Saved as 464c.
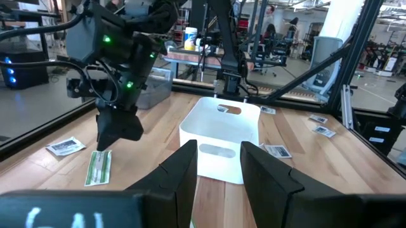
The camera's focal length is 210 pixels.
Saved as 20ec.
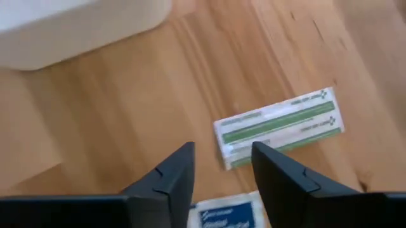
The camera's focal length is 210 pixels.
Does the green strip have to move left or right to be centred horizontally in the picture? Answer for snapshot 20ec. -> Left
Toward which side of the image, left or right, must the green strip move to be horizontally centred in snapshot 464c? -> Right
